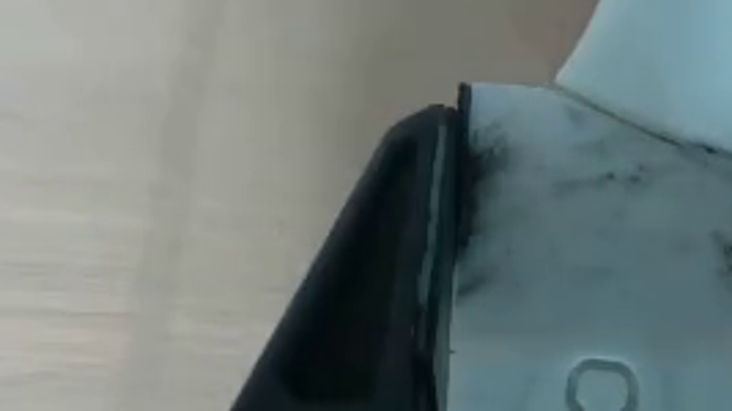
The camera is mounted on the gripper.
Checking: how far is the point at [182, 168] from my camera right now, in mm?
219 mm
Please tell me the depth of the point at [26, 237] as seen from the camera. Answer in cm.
22.4 cm
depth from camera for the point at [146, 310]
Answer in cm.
21.2 cm
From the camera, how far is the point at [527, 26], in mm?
205 mm
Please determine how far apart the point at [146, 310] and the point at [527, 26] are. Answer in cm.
10.7 cm
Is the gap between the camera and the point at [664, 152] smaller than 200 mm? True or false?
True
